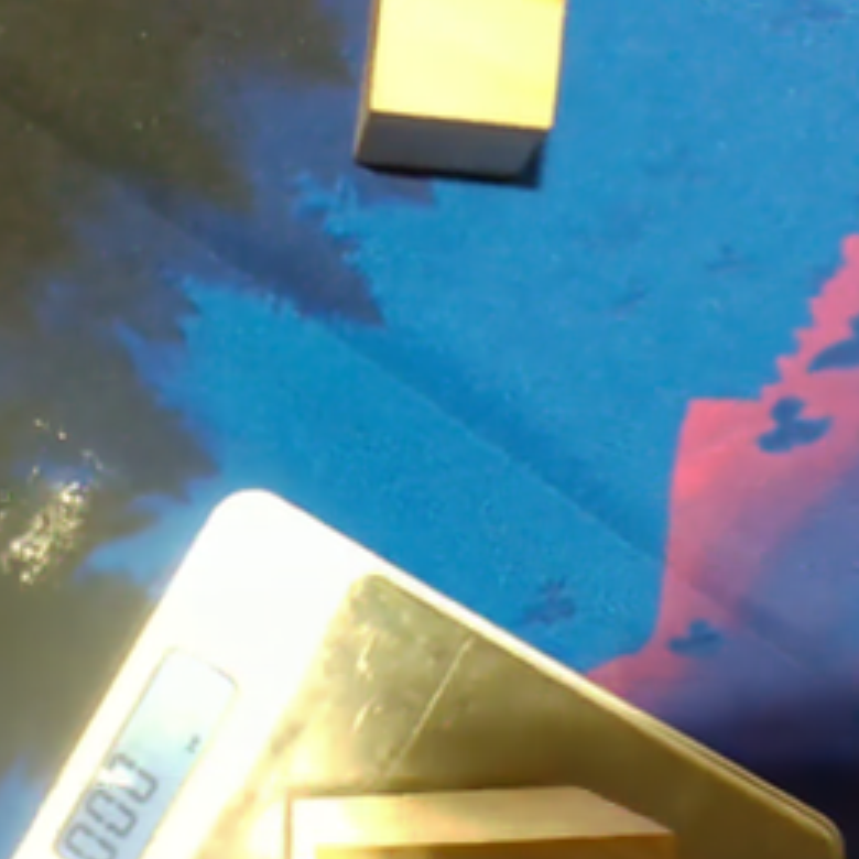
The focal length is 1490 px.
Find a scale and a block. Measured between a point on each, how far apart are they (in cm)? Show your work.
Scale: at (318, 685), depth ≈ 26.1 cm
Block: at (464, 64), depth ≈ 24.5 cm
Difference across the image ≈ 10.5 cm
Depth difference = 26.1 - 24.5 = 1.6 cm
Straight-line distance = √(difference across the image² + depth difference²) = √(10.5² + 1.6²) = 10.6 cm
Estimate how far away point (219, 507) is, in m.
0.27
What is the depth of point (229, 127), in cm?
27.4
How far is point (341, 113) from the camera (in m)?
0.28
